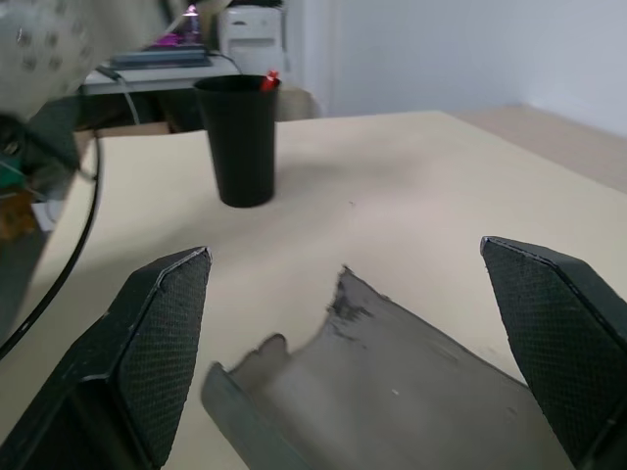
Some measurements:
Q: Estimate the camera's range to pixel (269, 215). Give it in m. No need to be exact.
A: Around 0.36 m.
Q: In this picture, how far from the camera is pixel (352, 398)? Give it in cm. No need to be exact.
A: It's 19 cm away.
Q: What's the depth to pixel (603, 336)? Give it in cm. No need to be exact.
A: Estimated at 6 cm.
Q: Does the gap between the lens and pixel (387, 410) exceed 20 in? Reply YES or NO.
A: NO
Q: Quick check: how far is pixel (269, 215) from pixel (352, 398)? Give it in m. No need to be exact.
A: The distance is about 0.20 m.
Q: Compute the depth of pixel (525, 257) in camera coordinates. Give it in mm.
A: 81 mm from the camera.
